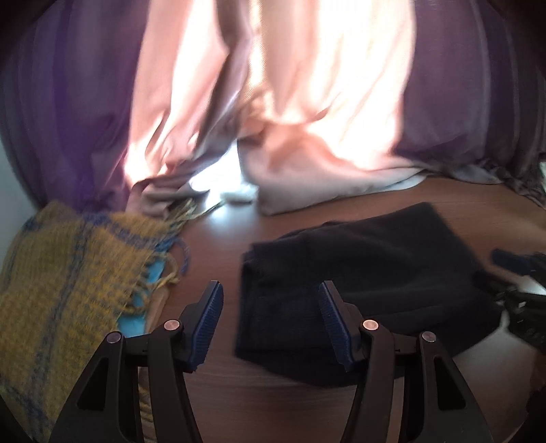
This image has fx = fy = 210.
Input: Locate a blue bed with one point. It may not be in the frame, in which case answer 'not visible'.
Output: not visible
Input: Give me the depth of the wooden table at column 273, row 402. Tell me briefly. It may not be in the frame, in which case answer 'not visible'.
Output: Depth: 0.136 m.
